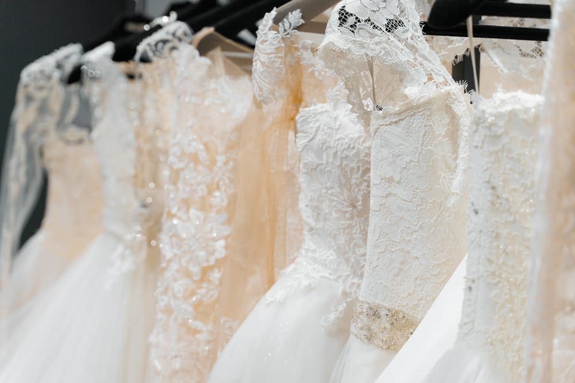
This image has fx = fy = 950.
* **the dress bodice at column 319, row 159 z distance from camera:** 1.77 metres.
